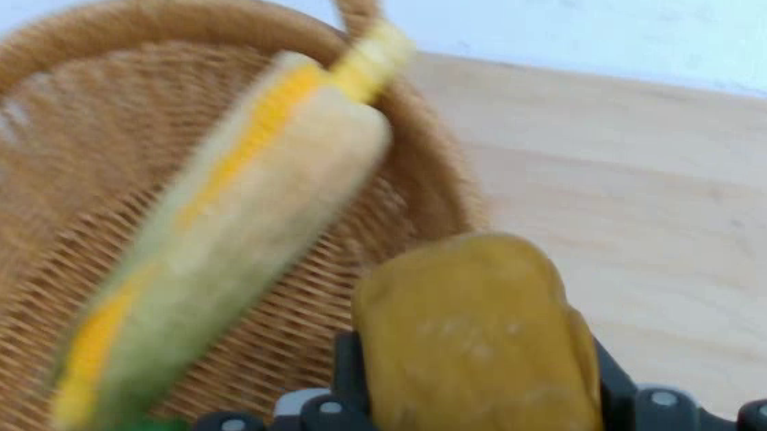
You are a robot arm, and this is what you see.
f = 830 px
Query: Would a 20 mm slot accommodate the corn widthwise? Write 1 for yes and 0 for no.
Result: 0
Query: Can you estimate how long the corn is? Measure in millimetres. A rough figure will do. Reply in plain English.
Result: The true length of the corn, not its pixel size, is 204 mm.
Query: The basket — depth? Measure in millimetres. A rough figure will do. Reply in plain English.
Result: From where the picture was taken, the basket is about 373 mm away.
